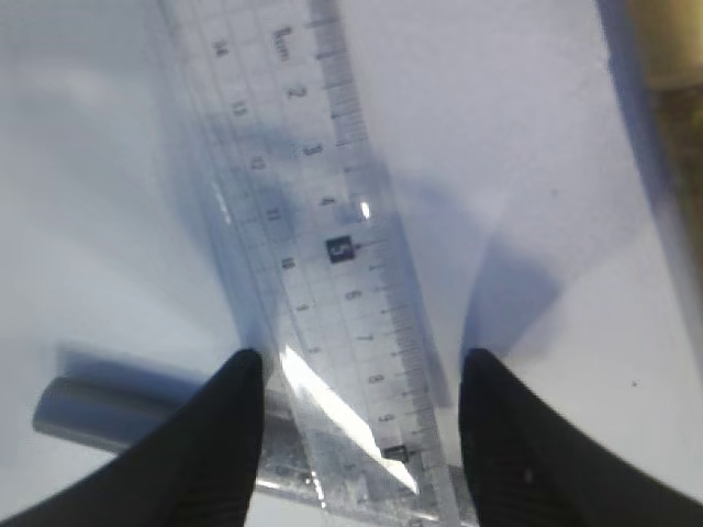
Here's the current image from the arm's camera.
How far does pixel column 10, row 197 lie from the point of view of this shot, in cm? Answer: 10.7 centimeters
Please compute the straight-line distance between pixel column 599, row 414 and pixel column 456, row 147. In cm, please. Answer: 7.5 centimeters
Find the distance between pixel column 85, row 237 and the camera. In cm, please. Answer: 11.0 centimeters
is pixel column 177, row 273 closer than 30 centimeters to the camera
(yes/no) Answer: yes
